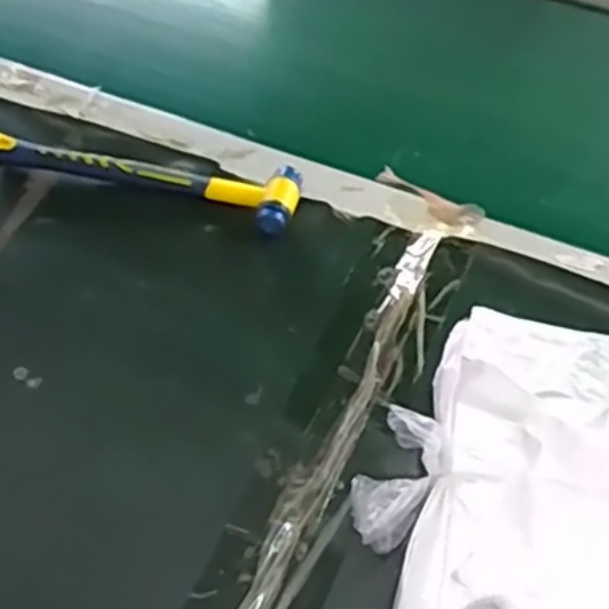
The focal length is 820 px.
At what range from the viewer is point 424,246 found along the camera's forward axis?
0.616 metres

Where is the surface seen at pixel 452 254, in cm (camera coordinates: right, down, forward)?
(10.8, -3.4, 60.5)

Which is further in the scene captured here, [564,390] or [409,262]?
[409,262]

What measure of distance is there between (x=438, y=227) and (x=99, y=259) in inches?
10.07

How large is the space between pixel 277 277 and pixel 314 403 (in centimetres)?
10.9

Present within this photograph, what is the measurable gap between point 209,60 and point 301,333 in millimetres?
374

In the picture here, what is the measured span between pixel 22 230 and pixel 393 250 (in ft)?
0.933

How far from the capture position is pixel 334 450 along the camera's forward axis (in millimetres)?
525

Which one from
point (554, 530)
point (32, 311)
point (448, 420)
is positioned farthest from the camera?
point (32, 311)

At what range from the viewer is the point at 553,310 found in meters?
0.580

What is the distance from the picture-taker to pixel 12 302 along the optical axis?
60.3cm

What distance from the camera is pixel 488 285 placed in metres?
0.590

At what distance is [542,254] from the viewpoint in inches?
24.83

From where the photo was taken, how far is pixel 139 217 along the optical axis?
643 millimetres

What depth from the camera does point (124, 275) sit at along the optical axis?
2.017 ft

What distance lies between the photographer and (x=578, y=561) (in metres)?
0.425

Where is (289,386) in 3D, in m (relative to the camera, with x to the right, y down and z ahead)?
(-0.010, 0.058, 0.566)

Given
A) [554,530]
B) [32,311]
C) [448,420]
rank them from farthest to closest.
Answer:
[32,311], [448,420], [554,530]

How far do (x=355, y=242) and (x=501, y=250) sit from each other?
109 mm

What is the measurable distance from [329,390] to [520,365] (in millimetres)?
137

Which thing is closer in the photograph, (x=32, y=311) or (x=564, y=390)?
(x=564, y=390)

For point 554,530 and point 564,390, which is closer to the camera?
point 554,530

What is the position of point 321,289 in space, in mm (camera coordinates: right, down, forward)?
(13, -9, 608)
